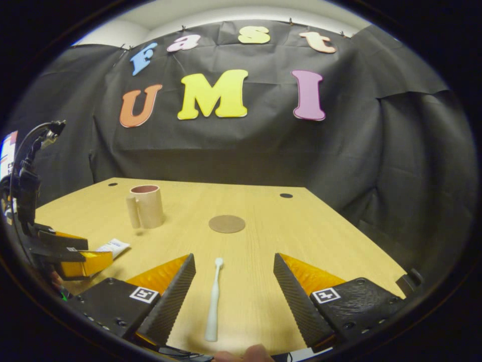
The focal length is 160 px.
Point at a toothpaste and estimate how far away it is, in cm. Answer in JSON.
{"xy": [114, 247], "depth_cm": 22.1}
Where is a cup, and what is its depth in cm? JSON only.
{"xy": [143, 199], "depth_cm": 31.4}
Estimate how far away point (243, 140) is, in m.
0.687
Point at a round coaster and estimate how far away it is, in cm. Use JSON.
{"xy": [226, 224], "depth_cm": 38.8}
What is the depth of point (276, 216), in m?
0.435
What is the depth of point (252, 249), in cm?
29.4
